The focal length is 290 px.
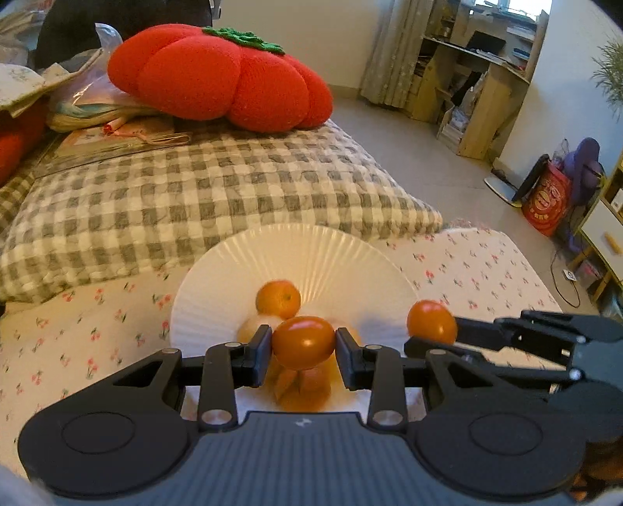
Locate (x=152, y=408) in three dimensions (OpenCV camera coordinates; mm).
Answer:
(-37, 35, 58)

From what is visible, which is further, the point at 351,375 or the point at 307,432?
the point at 351,375

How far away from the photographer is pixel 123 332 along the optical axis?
22.8 cm

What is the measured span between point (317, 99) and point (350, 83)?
2021 millimetres

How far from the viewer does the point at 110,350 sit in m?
0.215

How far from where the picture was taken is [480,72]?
1197 millimetres

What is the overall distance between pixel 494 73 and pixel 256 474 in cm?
196.3

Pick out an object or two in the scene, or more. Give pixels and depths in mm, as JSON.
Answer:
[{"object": "orange tomato", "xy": [303, 342], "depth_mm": 140}, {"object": "mandarin", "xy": [278, 298], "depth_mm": 237}, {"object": "white ribbed plate", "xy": [312, 248], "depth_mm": 283}]

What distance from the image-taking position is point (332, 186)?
0.327m

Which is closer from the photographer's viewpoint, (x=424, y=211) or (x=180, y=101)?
(x=180, y=101)

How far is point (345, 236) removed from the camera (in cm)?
28.8

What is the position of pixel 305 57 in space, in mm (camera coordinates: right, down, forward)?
(22, -1545, 1737)

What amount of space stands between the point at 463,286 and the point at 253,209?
10.91 inches

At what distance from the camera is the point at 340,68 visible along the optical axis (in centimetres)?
185.1

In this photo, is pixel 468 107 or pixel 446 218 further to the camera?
pixel 468 107

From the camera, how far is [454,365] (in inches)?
3.29

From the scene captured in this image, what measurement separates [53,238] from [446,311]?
0.354m

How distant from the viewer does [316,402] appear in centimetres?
17.8
